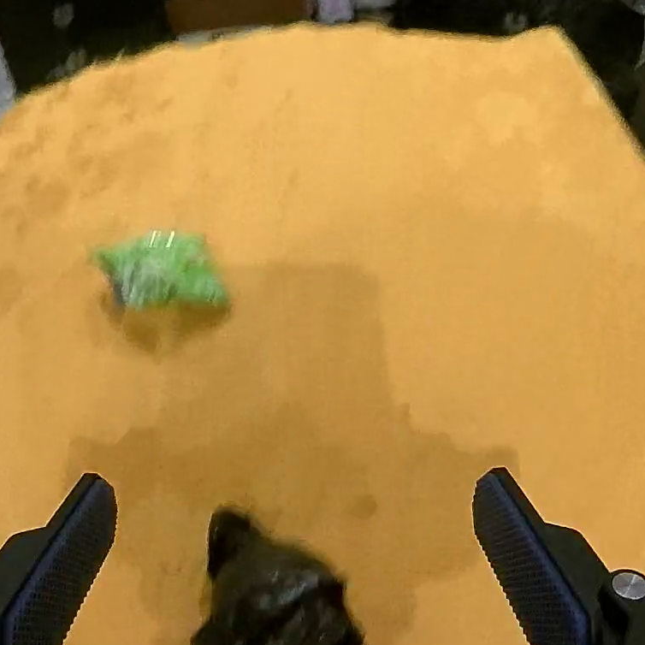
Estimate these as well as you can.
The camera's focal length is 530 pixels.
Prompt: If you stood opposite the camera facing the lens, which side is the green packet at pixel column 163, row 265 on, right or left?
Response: Right

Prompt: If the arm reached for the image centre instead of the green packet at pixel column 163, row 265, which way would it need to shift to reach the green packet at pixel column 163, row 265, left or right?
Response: Left

